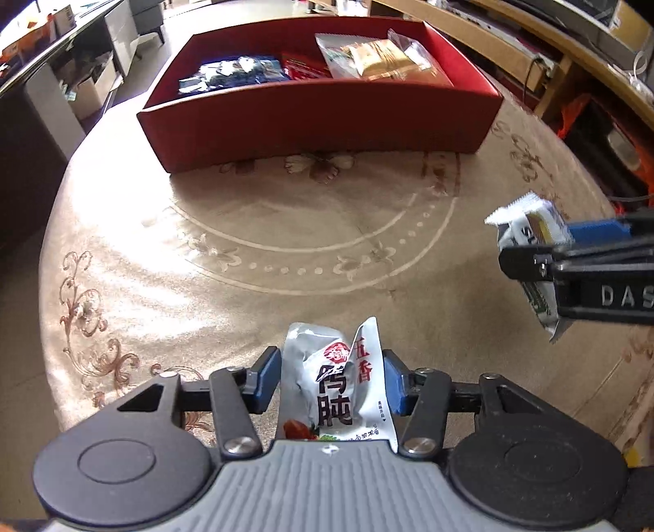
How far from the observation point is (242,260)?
190 mm

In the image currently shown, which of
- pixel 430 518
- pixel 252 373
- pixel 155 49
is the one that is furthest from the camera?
pixel 155 49

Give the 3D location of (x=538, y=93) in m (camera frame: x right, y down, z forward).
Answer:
(0.398, -0.361, 0.388)

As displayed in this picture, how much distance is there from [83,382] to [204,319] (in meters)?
0.107

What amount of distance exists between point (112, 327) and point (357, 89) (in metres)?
0.231

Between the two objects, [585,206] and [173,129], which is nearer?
[173,129]

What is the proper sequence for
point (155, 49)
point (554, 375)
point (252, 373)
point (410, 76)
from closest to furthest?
point (252, 373) → point (554, 375) → point (410, 76) → point (155, 49)

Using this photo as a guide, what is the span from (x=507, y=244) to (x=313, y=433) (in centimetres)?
13.6

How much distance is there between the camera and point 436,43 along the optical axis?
0.787ft

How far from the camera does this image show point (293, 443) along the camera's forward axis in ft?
0.204

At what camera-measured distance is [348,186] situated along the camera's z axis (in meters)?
0.217

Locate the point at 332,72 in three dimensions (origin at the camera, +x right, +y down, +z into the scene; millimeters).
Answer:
(2, -197, 234)

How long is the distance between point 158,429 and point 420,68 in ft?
0.909

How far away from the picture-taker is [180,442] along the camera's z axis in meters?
0.056

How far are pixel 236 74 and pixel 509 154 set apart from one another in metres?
0.262

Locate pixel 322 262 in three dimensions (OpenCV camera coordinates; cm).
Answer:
(-0.4, -1.3, 19.1)

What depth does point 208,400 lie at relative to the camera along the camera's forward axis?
0.298 feet

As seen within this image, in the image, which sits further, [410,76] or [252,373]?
[410,76]

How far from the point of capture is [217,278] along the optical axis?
18.5 cm

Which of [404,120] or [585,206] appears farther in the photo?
[585,206]

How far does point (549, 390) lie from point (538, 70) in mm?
512

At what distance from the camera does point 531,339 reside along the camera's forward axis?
0.175 meters

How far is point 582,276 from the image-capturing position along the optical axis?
0.073 metres
